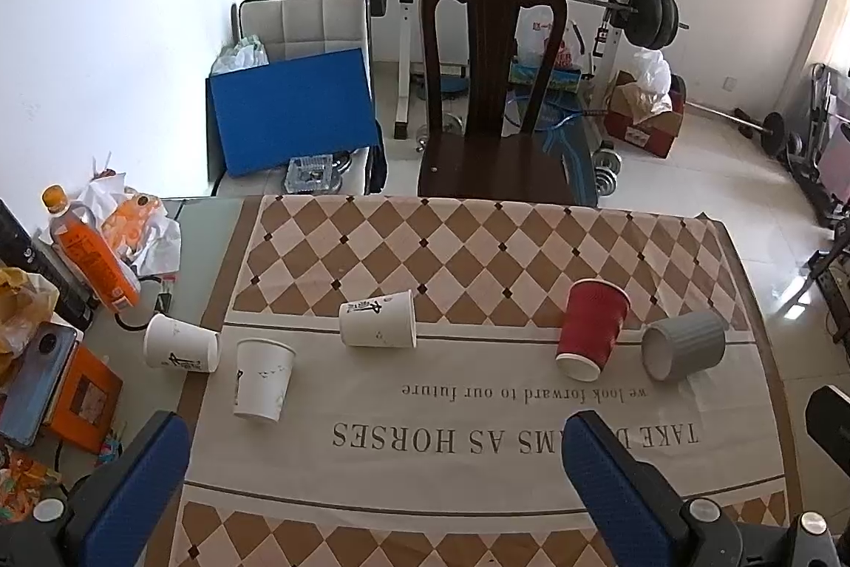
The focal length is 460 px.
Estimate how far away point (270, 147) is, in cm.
117.6
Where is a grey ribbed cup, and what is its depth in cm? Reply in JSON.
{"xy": [684, 345], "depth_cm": 46.7}
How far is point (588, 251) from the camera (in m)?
0.656
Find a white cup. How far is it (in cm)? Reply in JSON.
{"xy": [264, 361], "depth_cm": 50.5}
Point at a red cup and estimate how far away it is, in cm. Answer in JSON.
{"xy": [597, 304], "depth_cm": 51.3}
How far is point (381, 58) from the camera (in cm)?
221.5
